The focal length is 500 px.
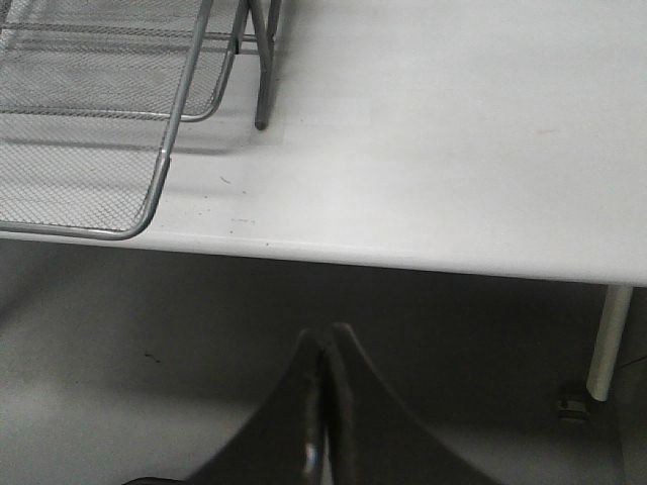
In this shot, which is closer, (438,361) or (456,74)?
(456,74)

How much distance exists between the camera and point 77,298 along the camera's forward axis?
117.1cm

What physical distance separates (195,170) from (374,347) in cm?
71.8

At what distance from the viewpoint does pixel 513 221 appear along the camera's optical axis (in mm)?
390

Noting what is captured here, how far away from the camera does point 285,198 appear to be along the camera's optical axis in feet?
1.358

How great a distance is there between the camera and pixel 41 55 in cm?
49.3

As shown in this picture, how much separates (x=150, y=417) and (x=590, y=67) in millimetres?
1004

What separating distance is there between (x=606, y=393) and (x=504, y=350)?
186mm

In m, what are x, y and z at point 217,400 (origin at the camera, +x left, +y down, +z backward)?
(0.215, 0.356, -1.049)

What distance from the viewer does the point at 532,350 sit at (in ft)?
3.313

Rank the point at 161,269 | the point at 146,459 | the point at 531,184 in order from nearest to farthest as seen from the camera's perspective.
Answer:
1. the point at 531,184
2. the point at 146,459
3. the point at 161,269

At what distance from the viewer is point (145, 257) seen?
118.5 centimetres

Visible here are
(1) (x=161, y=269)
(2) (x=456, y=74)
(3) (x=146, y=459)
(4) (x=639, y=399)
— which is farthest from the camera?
(1) (x=161, y=269)

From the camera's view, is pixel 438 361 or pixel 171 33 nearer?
pixel 171 33

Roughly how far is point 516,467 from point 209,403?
611 mm

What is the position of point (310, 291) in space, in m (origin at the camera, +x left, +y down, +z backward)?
(0.020, 0.125, -1.023)

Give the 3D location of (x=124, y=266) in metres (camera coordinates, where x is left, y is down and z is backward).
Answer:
(0.463, 0.084, -1.184)

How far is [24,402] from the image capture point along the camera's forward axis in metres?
1.092

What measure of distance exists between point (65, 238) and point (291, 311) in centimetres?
72.2

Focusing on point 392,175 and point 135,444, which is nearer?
point 392,175

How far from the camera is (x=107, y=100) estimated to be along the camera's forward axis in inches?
18.19

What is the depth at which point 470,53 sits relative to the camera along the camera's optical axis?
0.465 metres

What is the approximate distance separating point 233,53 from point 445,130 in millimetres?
188
